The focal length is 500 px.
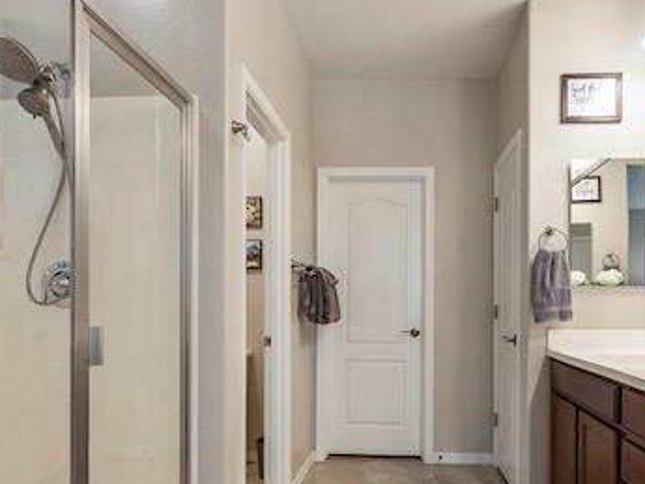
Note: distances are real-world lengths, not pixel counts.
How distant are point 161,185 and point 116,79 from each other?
37 cm

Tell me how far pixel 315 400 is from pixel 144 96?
7.85 ft

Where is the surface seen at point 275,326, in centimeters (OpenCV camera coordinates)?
(-24, 48, 281)

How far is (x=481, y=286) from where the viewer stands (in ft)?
11.4

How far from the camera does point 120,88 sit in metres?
1.74

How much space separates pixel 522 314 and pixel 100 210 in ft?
6.74

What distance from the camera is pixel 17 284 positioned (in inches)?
59.4

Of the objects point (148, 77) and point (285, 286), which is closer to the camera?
point (148, 77)

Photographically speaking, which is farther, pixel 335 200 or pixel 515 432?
pixel 335 200

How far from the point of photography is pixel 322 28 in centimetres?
312

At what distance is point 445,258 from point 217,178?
199 cm

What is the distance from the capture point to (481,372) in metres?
3.39

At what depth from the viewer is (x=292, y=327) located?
3006mm

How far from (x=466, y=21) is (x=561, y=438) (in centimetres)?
231

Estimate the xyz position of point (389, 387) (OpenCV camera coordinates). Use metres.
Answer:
(0.51, 1.08, 3.57)

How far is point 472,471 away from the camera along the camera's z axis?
3.15 meters

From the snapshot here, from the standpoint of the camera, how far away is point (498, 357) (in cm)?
322

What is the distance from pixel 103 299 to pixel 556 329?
2065 millimetres

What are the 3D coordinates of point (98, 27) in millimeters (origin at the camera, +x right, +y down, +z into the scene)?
(-623, -598, 1590)

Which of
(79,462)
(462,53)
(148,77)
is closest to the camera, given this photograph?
(79,462)

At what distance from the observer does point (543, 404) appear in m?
2.44

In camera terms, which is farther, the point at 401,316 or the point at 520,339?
the point at 401,316

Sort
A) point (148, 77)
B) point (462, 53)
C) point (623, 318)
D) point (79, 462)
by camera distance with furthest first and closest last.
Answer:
point (462, 53)
point (623, 318)
point (148, 77)
point (79, 462)
